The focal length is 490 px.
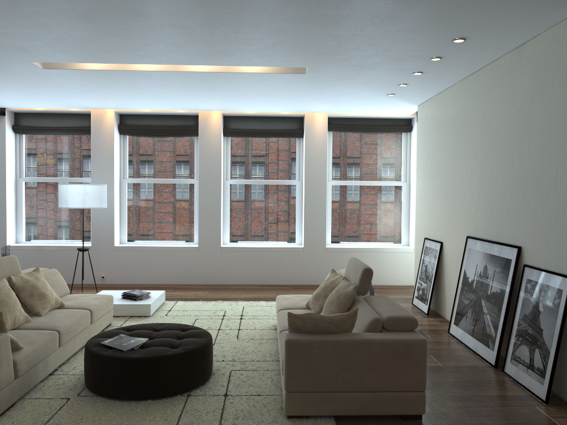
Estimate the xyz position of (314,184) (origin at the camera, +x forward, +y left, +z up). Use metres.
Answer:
(8.60, -0.54, 0.50)

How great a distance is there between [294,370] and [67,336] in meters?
2.33

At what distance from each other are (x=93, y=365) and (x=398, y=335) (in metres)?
2.32

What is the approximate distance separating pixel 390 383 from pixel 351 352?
347mm

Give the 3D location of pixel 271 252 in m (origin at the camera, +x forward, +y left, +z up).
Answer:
(8.62, 0.22, -0.69)

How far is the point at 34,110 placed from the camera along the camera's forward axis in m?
8.47

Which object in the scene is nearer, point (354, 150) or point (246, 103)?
point (246, 103)

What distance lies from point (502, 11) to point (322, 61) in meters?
1.90

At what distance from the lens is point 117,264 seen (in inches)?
336

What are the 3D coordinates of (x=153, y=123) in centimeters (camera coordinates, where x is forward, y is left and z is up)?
(875, 231, 159)

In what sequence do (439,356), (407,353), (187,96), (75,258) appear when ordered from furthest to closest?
(75,258) > (187,96) > (439,356) > (407,353)

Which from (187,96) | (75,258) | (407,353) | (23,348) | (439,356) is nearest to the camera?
(407,353)

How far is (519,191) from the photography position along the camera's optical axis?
4545 mm

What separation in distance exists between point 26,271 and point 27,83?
8.20ft

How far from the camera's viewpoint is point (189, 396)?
3798mm

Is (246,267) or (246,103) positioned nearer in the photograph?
(246,103)

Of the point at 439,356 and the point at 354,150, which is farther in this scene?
the point at 354,150

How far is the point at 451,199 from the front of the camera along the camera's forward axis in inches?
245

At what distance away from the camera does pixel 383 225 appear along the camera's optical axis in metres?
9.01

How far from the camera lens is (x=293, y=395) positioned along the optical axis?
134 inches

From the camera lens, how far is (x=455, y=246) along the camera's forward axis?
6.05 metres

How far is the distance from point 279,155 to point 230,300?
9.55 ft

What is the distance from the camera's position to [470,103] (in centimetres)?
566
